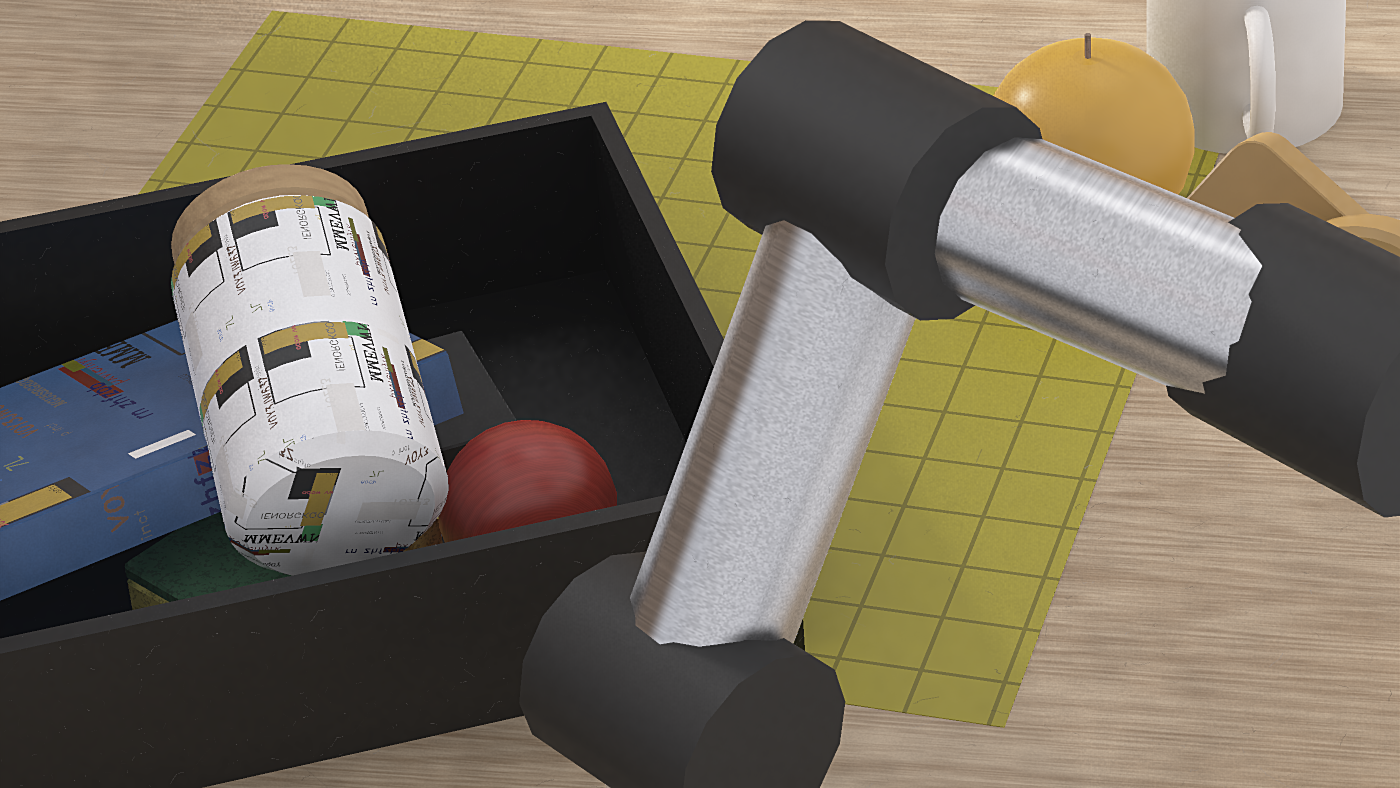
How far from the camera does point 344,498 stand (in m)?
1.43

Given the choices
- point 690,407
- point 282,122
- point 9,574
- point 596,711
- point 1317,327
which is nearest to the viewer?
point 1317,327

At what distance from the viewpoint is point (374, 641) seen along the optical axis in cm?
142.9

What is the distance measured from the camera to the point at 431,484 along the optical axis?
1.44 metres

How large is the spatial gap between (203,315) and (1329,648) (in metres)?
0.41

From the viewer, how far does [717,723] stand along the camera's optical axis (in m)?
1.26

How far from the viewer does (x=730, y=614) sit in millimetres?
1271

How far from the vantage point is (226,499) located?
1431 millimetres

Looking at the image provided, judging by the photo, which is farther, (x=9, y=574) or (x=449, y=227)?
(x=449, y=227)

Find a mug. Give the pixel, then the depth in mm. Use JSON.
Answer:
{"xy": [1253, 65], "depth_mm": 1663}

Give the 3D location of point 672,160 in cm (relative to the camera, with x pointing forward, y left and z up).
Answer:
(174.6, 1.1, 9.6)

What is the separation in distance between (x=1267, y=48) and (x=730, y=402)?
472 millimetres

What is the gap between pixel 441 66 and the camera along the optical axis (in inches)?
71.58

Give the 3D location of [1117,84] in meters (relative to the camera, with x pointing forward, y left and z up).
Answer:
(1.634, -0.161, 0.119)

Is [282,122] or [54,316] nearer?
[54,316]

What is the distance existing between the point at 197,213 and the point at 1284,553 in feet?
1.33

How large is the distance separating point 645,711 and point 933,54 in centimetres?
59.5

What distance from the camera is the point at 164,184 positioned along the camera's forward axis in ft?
5.76
